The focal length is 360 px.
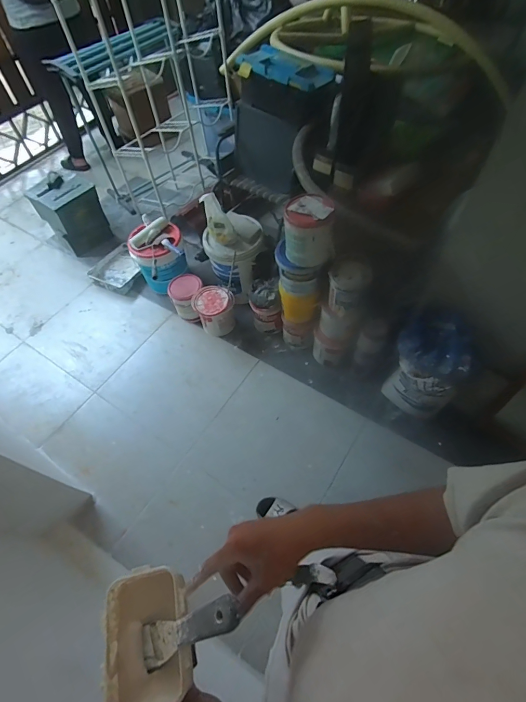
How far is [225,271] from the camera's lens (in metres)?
1.859

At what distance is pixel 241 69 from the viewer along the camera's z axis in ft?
5.274

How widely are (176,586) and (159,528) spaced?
1110 millimetres

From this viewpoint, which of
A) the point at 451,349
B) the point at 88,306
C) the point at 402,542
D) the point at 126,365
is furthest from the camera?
the point at 88,306

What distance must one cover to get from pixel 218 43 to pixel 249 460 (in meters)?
2.370

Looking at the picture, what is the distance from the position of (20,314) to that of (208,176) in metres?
1.497

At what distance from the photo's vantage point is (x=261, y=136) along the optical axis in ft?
5.979

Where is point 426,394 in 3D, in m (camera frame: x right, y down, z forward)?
(0.640, 0.171, 1.419)

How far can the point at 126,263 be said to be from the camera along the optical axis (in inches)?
89.24

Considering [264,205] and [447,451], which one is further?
[264,205]

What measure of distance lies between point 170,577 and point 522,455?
1.366m

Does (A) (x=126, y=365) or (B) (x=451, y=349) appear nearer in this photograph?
(B) (x=451, y=349)

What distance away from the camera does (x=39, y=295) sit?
2203 mm

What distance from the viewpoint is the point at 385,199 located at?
144.0cm

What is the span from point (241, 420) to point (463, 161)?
1.344 m

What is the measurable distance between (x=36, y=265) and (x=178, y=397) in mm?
1441

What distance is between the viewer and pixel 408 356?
139.6 centimetres

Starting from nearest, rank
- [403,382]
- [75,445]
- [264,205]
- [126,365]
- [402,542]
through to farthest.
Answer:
[402,542], [403,382], [75,445], [126,365], [264,205]

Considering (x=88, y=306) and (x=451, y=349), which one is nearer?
(x=451, y=349)

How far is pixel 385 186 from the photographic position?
4.718 feet

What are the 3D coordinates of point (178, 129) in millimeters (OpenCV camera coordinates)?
(-577, -1506, 2469)

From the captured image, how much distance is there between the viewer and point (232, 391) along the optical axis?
1.729 m

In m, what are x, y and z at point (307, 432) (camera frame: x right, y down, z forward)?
(0.192, 0.352, 1.572)
